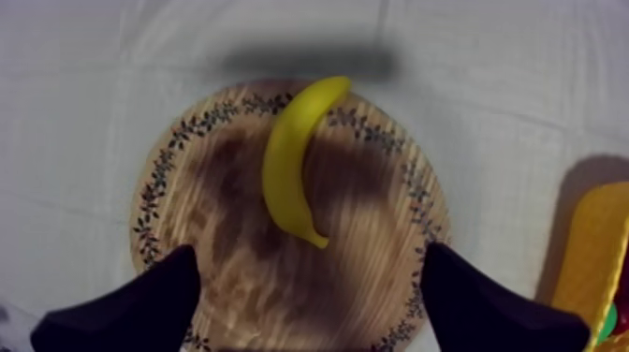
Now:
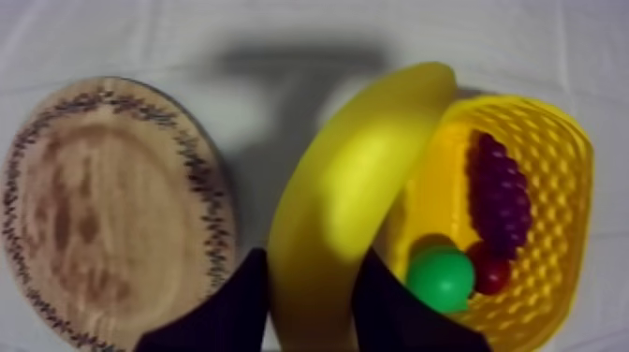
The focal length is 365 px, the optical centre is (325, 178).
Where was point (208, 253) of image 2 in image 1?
[411, 282]
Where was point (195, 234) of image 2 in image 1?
[401, 263]
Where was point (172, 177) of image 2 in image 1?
[390, 203]
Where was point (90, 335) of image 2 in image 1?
out of view
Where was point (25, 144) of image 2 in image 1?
[189, 135]
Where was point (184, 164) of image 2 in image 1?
[407, 192]
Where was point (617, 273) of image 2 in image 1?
out of view
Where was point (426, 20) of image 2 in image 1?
[607, 91]
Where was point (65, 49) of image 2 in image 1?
[257, 35]
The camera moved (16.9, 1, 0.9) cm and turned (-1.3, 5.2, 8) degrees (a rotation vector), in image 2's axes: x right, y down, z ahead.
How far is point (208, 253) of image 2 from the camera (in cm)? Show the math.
Same point in image 1: (411, 282)
Lens distortion: too large to triangulate
Depth ~ 31.7 cm
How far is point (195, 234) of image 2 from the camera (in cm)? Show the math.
Same point in image 1: (401, 263)
Lens distortion: too large to triangulate
Depth ~ 31.7 cm
